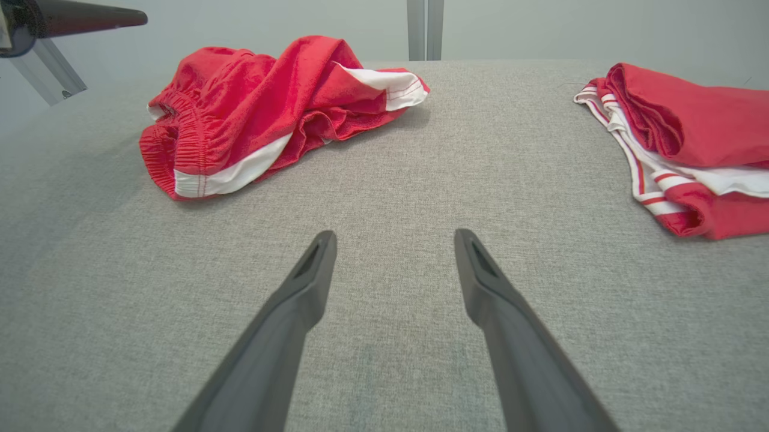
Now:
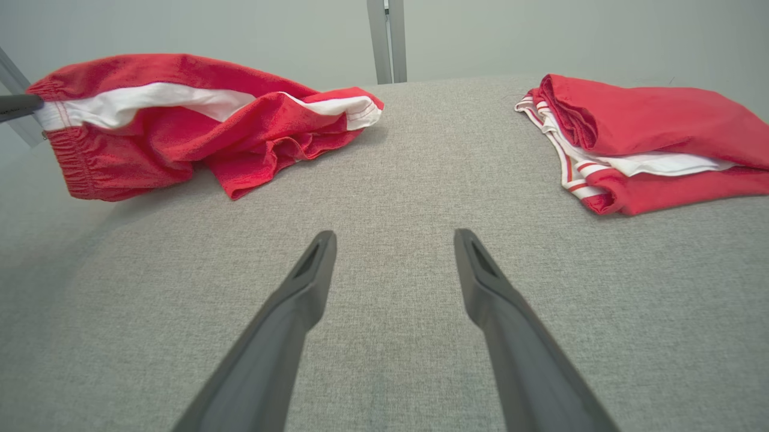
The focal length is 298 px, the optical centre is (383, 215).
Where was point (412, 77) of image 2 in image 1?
[447, 55]
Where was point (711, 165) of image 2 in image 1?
out of view
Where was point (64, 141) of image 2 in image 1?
moved
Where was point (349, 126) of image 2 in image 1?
[389, 106]
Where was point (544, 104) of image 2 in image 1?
[611, 98]
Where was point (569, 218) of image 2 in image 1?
[642, 236]
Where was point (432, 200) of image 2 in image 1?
[480, 202]
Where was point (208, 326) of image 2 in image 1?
[222, 327]
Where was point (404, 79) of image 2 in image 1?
[438, 57]
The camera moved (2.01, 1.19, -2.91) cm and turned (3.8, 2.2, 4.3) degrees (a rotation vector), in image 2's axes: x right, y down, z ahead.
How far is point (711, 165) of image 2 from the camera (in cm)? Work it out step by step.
In image 1: out of view, so can't triangulate
Estimated depth: about 21.9 cm
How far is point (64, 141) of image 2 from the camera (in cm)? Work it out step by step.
In image 1: it moved, so can't triangulate
Estimated depth: about 21.8 cm
